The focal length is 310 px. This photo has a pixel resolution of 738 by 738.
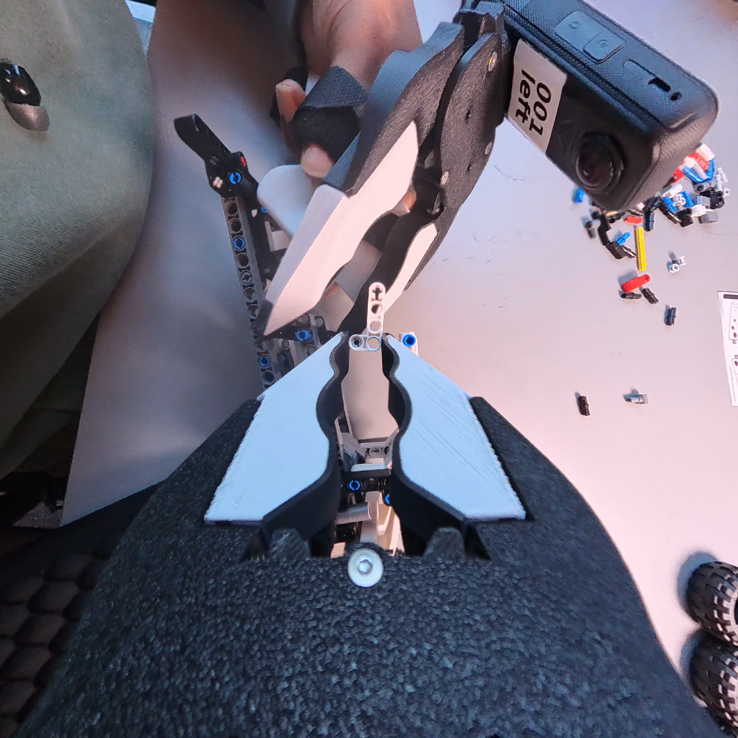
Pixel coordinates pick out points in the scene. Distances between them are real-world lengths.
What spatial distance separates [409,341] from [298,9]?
0.172 meters

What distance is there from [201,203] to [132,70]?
0.074 m

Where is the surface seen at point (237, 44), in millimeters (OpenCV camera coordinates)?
(-94, -232, 222)

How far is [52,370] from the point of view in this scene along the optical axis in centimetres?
16.3

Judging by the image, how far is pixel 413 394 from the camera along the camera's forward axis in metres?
0.097

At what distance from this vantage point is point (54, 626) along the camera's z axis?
15.6 centimetres

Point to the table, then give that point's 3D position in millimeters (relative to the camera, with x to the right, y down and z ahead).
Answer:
[519,319], at (121, -40, 249)

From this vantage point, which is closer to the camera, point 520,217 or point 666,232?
point 520,217

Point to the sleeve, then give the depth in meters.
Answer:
(60,200), 0.137 meters

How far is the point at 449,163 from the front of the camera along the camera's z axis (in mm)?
147

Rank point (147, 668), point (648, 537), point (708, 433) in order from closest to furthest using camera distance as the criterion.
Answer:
point (147, 668), point (648, 537), point (708, 433)

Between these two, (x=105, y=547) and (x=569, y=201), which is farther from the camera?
(x=569, y=201)

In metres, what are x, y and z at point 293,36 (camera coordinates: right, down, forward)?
(-0.040, -0.179, 0.166)

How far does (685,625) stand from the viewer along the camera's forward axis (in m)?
0.254

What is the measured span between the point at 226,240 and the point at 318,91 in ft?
0.382

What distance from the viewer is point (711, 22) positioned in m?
0.325

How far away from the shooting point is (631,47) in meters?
0.111

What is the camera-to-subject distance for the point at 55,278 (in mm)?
145

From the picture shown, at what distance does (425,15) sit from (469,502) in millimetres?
372
